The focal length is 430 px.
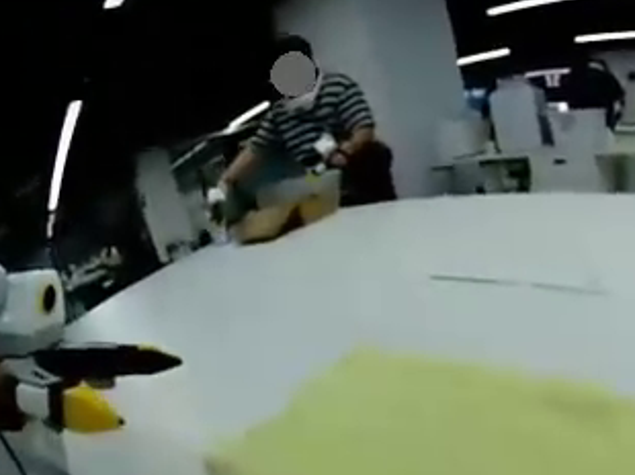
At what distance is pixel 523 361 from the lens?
35.1 cm

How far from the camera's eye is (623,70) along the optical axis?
4481 millimetres

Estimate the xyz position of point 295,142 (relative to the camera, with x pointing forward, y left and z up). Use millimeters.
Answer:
(1888, 109, 420)

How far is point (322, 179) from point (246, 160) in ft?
1.391

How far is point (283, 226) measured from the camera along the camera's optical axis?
1545mm

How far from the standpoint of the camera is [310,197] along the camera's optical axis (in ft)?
5.343

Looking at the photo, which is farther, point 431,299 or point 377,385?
point 431,299

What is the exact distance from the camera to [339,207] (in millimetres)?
1745

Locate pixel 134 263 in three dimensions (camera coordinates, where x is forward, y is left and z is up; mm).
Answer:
(5025, 2262, -164)

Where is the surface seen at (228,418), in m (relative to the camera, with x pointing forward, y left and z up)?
(0.431, 0.103, -0.184)

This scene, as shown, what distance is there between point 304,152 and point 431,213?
0.885m

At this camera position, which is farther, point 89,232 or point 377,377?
point 89,232

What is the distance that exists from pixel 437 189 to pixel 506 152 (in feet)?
2.347

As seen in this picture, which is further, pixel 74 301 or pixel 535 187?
pixel 74 301

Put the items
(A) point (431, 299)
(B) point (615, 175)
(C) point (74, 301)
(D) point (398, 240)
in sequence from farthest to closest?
(C) point (74, 301)
(B) point (615, 175)
(D) point (398, 240)
(A) point (431, 299)

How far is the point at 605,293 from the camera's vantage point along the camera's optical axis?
16.73 inches

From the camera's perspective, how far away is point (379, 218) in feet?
4.257

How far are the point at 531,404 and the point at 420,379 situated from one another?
0.114m

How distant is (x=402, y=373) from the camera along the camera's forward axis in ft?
1.300

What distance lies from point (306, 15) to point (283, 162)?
2.058m

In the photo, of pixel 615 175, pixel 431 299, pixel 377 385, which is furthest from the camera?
pixel 615 175

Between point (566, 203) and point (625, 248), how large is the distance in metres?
0.393

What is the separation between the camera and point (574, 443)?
0.227m
